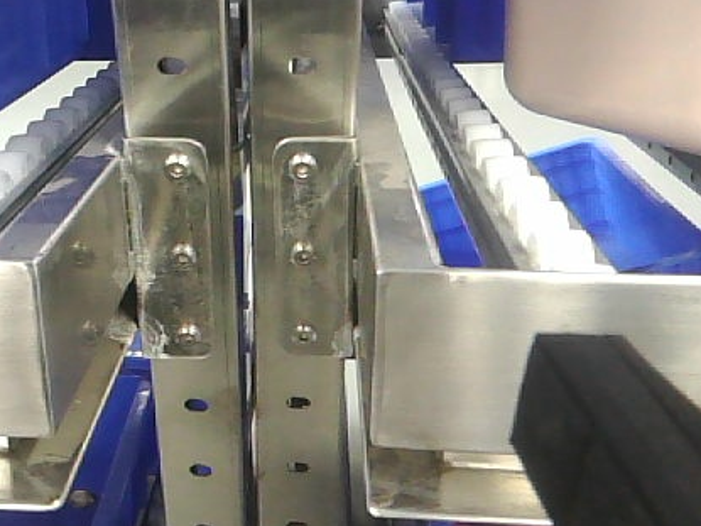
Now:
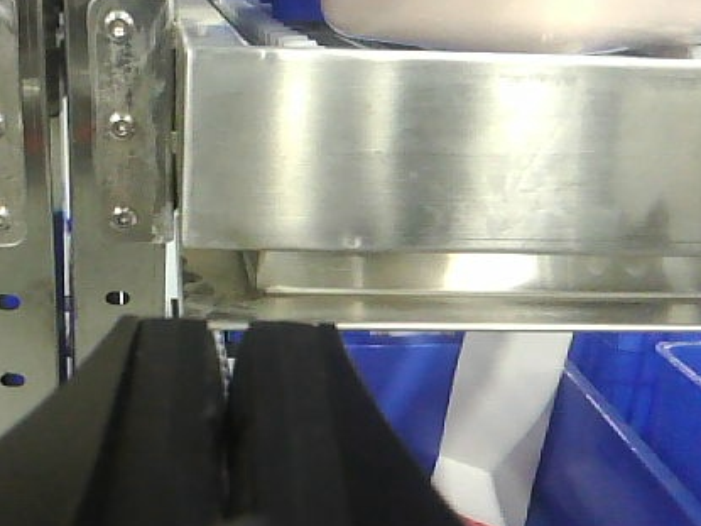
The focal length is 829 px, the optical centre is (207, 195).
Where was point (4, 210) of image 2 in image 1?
[194, 329]
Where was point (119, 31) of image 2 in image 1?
[302, 172]
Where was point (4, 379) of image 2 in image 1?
[193, 469]
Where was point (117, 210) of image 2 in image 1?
[299, 328]
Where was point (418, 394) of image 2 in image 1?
hidden
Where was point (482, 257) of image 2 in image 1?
hidden
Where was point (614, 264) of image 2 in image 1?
out of view
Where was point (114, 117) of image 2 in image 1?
[296, 247]
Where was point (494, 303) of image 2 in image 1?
hidden
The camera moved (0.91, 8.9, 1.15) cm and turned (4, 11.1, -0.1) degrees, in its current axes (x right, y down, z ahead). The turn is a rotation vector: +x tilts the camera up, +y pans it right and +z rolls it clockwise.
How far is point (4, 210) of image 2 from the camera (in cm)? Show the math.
Match in image 1: (194, 329)
Lens distortion: small
Corrected for the turn = (194, 329) rotated by (-4, -11.1, 0.1) degrees = (29, 393)
Disparity in y = 393 − 210 = 183 px
Pixels from centre = 393 − 195 = 198 px
Depth = (focal length × move down − pixels from centre × move ahead) ÷ disparity = (829 × 8.9 − 198 × 1.15) ÷ 183 = (7378.1 − 227.7) ÷ 183 = 7150.4 ÷ 183 = 39.1 cm
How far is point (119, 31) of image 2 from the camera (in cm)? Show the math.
Match in image 1: (302, 172)
Lens distortion: small
Corrected for the turn = (302, 172) rotated by (-4, -11.1, 0.1) degrees = (141, 230)
Disparity in y = 230 − 31 = 199 px
Pixels from centre = 230 − 195 = 35 px
Depth = (focal length × move down − pixels from centre × move ahead) ÷ disparity = (829 × 8.9 − 35 × 1.15) ÷ 199 = (7378.1 − 40.25) ÷ 199 = 7337.85 ÷ 199 = 36.9 cm
